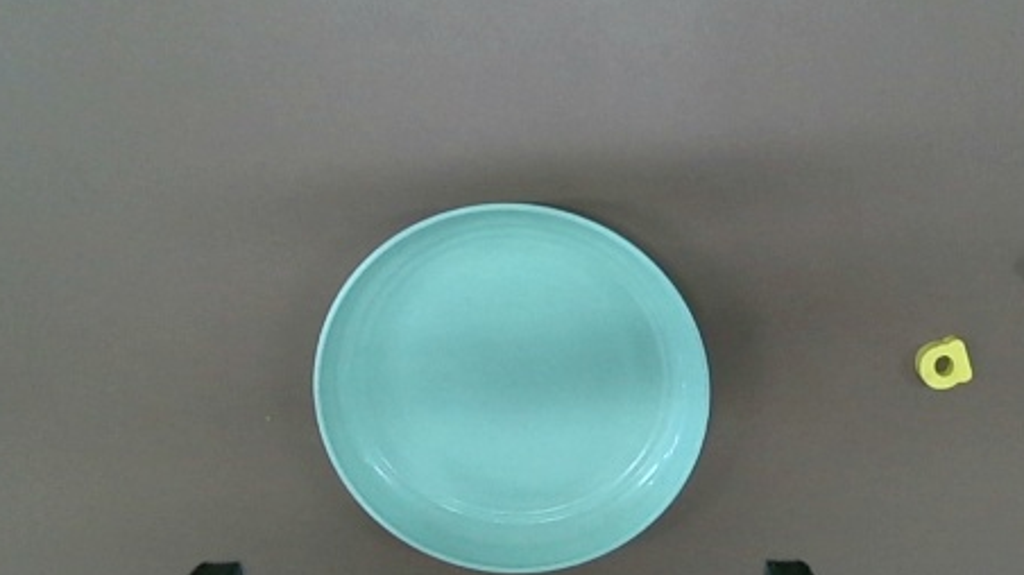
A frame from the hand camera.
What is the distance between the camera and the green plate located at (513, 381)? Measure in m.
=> Depth: 0.458m.
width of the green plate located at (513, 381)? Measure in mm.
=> That'd be about 196mm.
